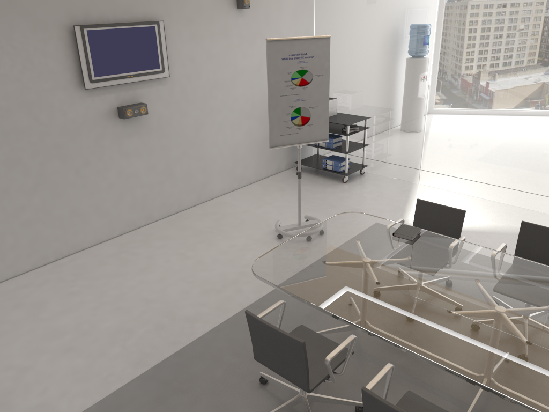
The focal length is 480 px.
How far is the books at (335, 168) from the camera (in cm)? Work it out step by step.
Edges: (322, 167), (345, 168)
Physical size ≈ 33.9 cm
Size in the image = √((345 - 322)² + (168 - 167)²) = 23 px
Distance = focal length · physical size / size in the image = 480 · 33.9 / 23 = 707.5 cm
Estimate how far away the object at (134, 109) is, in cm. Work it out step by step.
Edges: (118, 113), (147, 108)
Physical size ≈ 31.9 cm
Size in the image = √((147 - 118)² + (113 - 108)²) = 29 px
Distance = focal length · physical size / size in the image = 480 · 31.9 / 29 = 528.0 cm
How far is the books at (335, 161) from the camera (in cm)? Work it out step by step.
Edges: (322, 159), (345, 162)
Physical size ≈ 33.4 cm
Size in the image = √((345 - 322)² + (162 - 159)²) = 23 px
Distance = focal length · physical size / size in the image = 480 · 33.4 / 23 = 697.0 cm
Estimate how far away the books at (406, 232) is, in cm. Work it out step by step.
Edges: (396, 229), (419, 235)
Physical size ≈ 18.5 cm
Size in the image = √((419 - 396)² + (235 - 229)²) = 24 px
Distance = focal length · physical size / size in the image = 480 · 18.5 / 24 = 370.0 cm
